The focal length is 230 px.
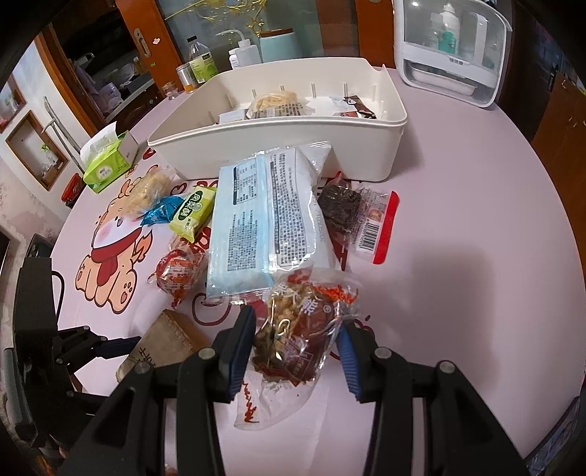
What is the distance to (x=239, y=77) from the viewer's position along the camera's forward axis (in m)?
0.33

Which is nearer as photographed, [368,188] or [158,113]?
[368,188]

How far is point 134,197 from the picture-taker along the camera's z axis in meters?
0.25

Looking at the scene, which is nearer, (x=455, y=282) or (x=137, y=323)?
(x=455, y=282)

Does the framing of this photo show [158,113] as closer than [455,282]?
No

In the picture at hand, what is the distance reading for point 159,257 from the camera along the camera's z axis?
0.24m

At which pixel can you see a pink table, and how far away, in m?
(458, 227), 0.193 m

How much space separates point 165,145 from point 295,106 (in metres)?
0.18

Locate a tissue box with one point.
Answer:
(110, 161)

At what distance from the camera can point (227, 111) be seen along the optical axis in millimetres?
375

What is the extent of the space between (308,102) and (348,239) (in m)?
0.29

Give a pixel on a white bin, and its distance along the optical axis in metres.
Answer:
(278, 131), 0.191 metres

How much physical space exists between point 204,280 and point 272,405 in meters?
0.15

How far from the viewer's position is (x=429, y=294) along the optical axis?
171 millimetres

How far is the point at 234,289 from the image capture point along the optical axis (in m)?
0.19

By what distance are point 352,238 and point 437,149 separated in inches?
8.13

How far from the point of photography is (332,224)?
20.9 cm

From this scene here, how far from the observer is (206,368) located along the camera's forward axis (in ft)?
0.22

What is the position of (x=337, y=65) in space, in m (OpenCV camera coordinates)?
(0.074, -0.320, 0.280)

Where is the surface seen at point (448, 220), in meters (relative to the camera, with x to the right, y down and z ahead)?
(0.167, -0.035, 0.199)
